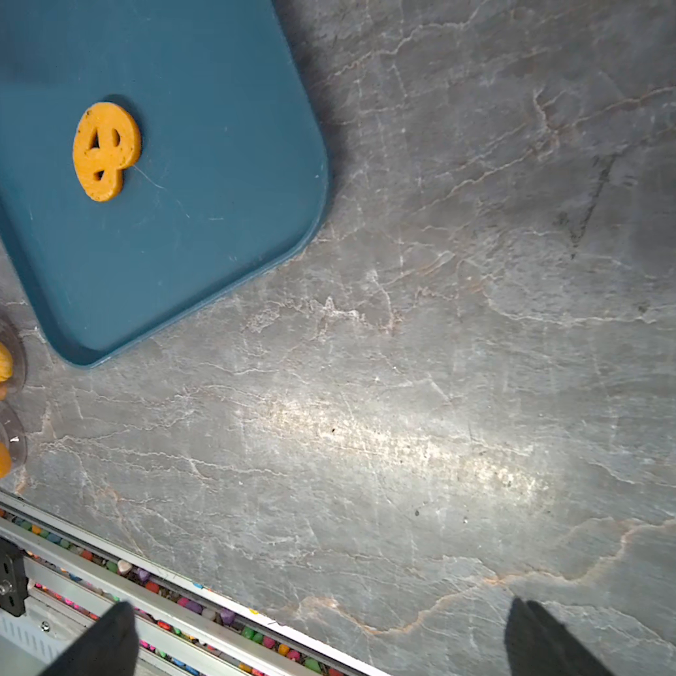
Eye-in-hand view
> I need the approach-axis distance from the fingertips to the teal tray @ (220,205).
a) 3.9cm b) 8.3cm c) 17.4cm
c
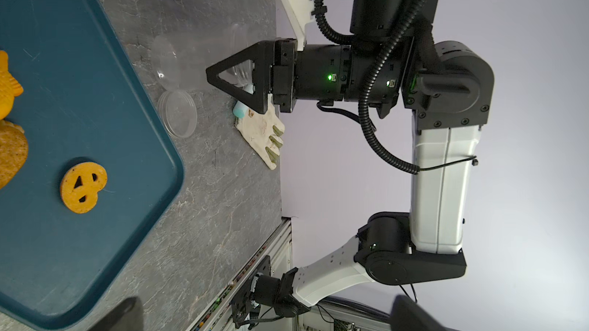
> I need the approach-axis distance from the fingertips to the tray @ (38,259).
a) 9.6cm b) 4.7cm
a
